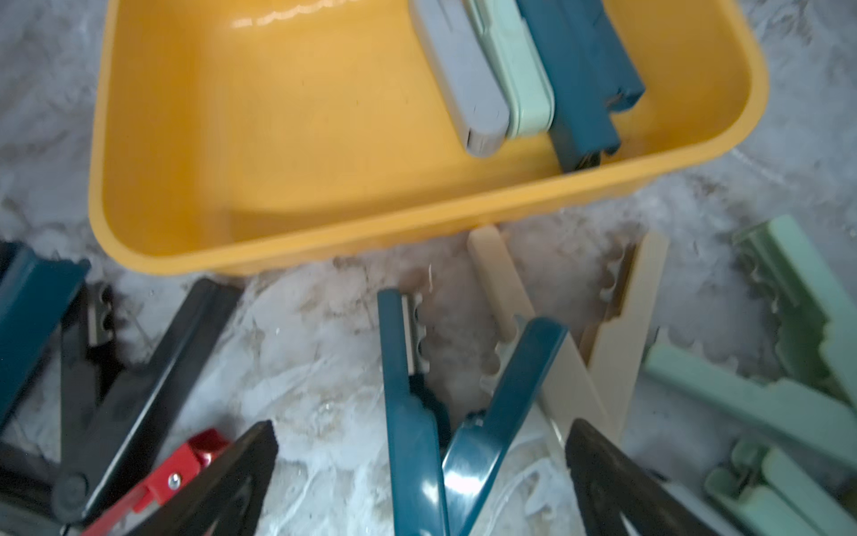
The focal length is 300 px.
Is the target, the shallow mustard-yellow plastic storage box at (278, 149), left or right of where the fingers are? Hmm, left.
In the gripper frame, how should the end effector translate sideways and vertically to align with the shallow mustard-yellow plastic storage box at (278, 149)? The gripper should go 116 mm to the left and 59 mm up.
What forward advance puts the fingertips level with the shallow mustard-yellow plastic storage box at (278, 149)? Approx. 186 mm.
